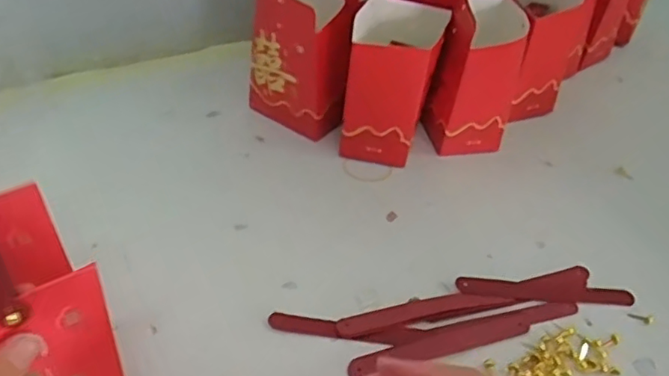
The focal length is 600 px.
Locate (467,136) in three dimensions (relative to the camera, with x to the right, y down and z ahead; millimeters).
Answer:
(120, -46, 549)

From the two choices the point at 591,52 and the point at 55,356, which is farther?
the point at 591,52

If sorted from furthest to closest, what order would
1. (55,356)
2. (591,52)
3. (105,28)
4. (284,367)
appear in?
1. (591,52)
2. (105,28)
3. (284,367)
4. (55,356)

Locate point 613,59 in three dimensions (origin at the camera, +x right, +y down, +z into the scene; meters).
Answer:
(0.329, -0.151, 0.730)

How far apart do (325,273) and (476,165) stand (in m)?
0.207

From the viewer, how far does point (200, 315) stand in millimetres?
400

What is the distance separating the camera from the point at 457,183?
546 mm

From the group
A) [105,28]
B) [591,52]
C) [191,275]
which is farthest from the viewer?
[591,52]

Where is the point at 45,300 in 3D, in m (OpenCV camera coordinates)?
(-0.136, 0.053, 0.276)

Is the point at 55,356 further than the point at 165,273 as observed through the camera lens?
No

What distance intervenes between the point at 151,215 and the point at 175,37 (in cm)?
23.8

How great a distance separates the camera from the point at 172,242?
44.7 centimetres

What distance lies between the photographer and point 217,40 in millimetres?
643

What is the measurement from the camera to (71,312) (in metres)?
0.285

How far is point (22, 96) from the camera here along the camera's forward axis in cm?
56.0

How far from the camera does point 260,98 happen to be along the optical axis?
57.3 cm

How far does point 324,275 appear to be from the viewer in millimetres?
436

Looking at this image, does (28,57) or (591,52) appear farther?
(591,52)

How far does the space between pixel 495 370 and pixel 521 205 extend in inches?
7.59

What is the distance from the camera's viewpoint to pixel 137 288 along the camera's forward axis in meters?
0.415

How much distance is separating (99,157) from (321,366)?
29.3 cm

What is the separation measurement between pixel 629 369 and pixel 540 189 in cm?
19.7

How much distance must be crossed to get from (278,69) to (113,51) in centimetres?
19.0
